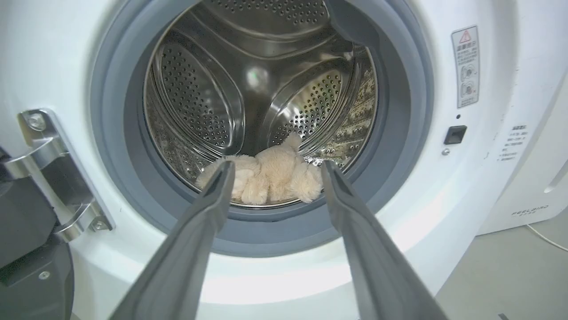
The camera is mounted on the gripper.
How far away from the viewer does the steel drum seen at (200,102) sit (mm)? Depth: 562mm.
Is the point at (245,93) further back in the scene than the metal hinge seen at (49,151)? yes
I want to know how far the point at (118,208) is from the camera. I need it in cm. Roughly 23.5cm.
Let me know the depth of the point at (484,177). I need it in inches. Its depth is about 10.2in.
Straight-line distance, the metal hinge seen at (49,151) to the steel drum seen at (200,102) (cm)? 40.4cm
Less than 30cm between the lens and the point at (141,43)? yes
